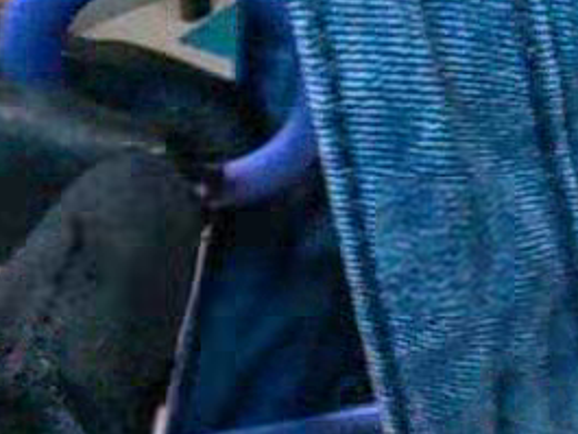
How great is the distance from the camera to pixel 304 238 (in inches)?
4.50

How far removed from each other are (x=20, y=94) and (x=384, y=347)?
5.3cm

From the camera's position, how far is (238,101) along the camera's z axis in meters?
0.111

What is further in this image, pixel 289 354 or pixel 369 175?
pixel 289 354

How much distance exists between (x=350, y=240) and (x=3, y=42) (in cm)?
5.2

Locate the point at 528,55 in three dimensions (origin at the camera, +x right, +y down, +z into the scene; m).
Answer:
(0.027, -0.018, 0.095)

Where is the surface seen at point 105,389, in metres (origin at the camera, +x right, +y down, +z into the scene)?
(-0.014, 0.013, 0.072)

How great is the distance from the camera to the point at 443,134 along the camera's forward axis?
9.3 centimetres

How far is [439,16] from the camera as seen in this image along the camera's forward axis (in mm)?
92

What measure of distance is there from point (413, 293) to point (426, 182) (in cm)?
1.3

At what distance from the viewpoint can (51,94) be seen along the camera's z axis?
0.109 m

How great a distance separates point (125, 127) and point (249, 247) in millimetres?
22

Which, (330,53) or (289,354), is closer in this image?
(330,53)

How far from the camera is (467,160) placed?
0.095 meters

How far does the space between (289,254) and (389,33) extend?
0.036 meters

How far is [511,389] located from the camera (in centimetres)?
10.3

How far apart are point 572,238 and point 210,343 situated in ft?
0.159

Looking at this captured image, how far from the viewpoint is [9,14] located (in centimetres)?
10.5

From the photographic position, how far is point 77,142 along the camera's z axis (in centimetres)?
10.5

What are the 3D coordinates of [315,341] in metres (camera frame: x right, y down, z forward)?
(0.004, 0.016, 0.120)
